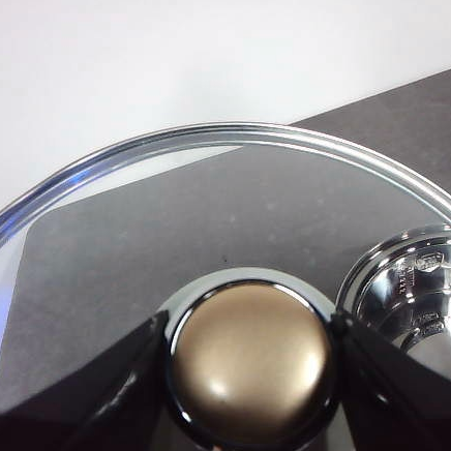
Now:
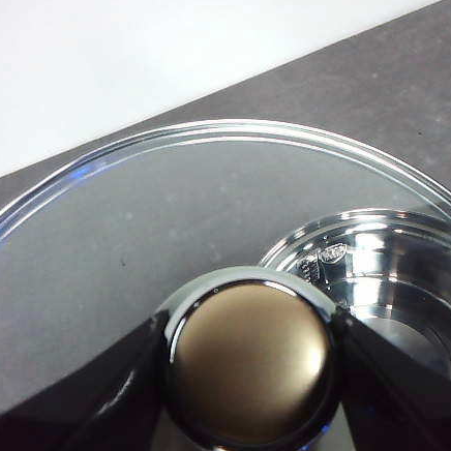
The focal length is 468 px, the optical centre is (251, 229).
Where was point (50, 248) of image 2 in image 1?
[163, 241]
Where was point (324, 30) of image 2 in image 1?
[430, 60]
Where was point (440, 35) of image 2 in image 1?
out of view
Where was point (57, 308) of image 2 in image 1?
[166, 293]
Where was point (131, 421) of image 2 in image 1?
on the gripper
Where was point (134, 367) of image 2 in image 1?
on the gripper
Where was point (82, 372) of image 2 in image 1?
on the gripper
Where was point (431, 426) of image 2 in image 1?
on the gripper
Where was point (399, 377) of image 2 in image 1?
on the gripper
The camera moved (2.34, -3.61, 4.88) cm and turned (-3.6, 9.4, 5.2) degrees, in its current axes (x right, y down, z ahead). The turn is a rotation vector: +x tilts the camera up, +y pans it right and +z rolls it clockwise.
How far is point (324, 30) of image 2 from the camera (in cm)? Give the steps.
In image 1: (430, 60)
Lens distortion: small
Corrected for the turn = (430, 60) rotated by (3.6, -9.4, -5.2) degrees = (333, 22)
Disparity in x = 333 - 324 = 9 px, too small to triangulate
Depth ≈ 86.4 cm
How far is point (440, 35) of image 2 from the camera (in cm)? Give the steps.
In image 1: out of view, so can't triangulate
Depth ≈ 85.1 cm
